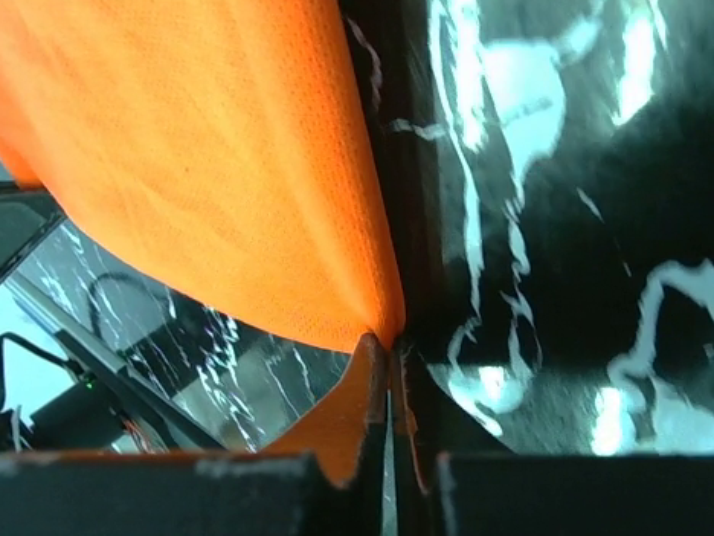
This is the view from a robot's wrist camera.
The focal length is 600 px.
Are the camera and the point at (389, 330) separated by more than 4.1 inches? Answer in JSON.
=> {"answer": true}
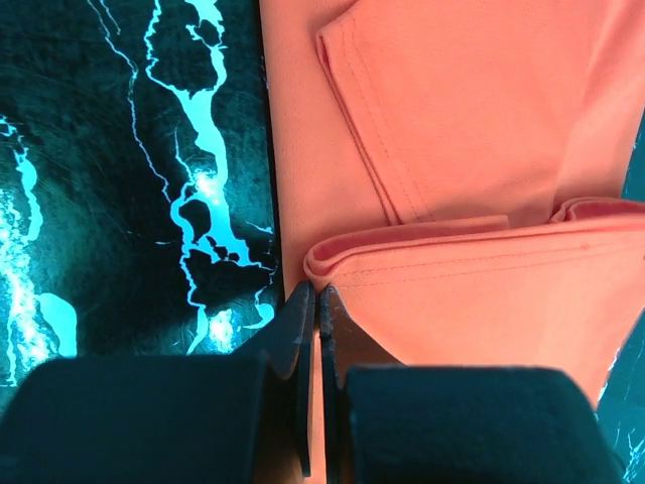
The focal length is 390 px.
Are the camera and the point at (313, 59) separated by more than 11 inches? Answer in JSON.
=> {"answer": false}
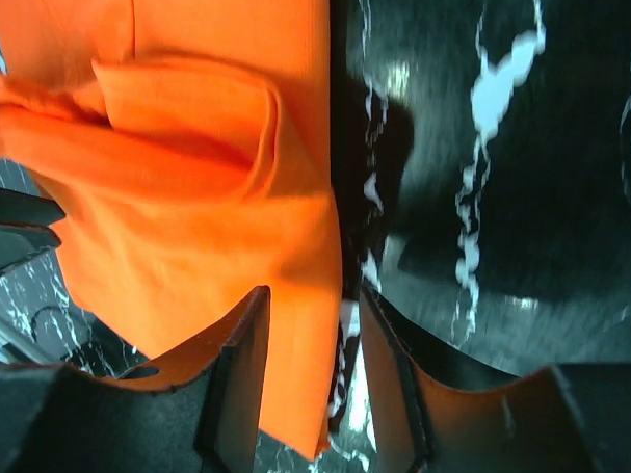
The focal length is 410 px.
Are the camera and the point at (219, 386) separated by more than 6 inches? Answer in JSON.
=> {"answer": false}
